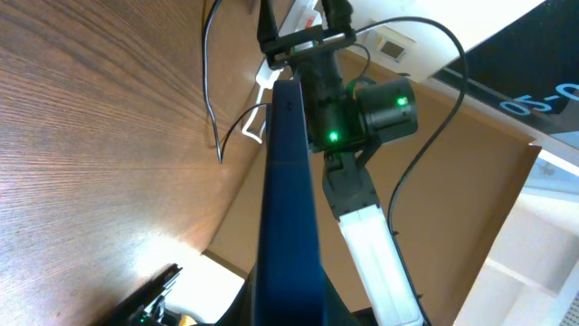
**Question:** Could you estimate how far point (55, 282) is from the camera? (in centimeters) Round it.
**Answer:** Approx. 26 cm

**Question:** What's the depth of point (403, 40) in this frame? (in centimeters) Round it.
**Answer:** Approx. 75 cm

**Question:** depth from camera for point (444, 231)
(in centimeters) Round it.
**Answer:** Approx. 90 cm

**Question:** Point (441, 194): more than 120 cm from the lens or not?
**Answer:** No

